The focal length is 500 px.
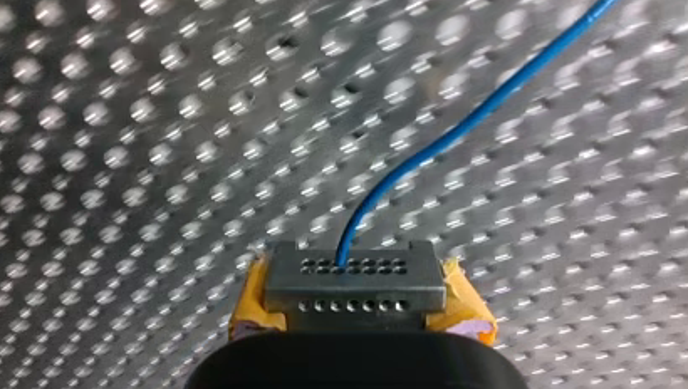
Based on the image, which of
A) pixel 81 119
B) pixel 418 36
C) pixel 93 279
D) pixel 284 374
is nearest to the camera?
pixel 284 374

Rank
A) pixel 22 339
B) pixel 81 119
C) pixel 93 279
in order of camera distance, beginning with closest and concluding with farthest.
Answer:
1. pixel 81 119
2. pixel 93 279
3. pixel 22 339

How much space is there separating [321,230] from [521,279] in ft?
0.309

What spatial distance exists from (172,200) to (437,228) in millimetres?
117

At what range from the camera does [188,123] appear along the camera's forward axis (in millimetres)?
202

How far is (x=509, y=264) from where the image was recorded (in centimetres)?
22.6

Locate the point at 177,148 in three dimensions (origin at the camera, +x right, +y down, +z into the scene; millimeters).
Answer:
(-69, -19, 209)

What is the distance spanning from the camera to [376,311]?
11.6cm

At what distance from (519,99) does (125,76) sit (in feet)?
0.482

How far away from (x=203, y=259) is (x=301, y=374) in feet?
0.583

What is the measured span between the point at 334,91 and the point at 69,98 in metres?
0.105

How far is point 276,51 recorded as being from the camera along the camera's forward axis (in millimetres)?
183

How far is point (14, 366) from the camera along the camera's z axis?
0.986 ft

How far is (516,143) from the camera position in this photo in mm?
195

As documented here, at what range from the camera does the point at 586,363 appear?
0.846ft

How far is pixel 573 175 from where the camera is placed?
0.200 m

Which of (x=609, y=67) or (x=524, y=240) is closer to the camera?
(x=609, y=67)

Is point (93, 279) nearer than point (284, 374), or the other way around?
point (284, 374)

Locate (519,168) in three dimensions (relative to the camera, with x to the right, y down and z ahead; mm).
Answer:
(69, -10, 200)

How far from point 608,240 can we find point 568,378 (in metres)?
0.092

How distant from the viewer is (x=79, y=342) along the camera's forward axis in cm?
28.3

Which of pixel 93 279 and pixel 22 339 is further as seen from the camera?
pixel 22 339

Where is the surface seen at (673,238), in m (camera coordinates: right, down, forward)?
(0.138, 0.019, 0.212)
